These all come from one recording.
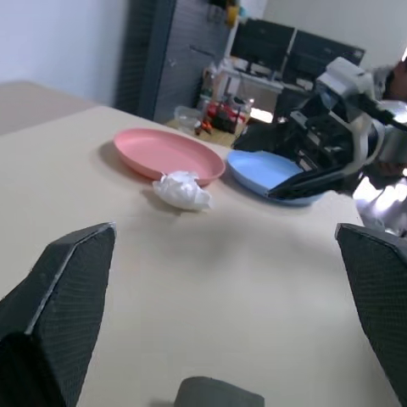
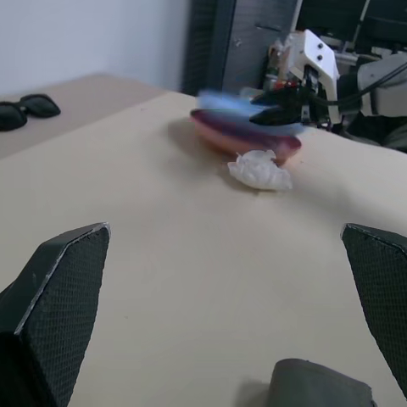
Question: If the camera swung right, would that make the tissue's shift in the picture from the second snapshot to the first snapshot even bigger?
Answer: Yes.

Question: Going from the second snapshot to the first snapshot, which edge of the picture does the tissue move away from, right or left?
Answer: Right.

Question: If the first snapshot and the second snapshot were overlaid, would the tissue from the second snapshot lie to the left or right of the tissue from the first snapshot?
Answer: Right.

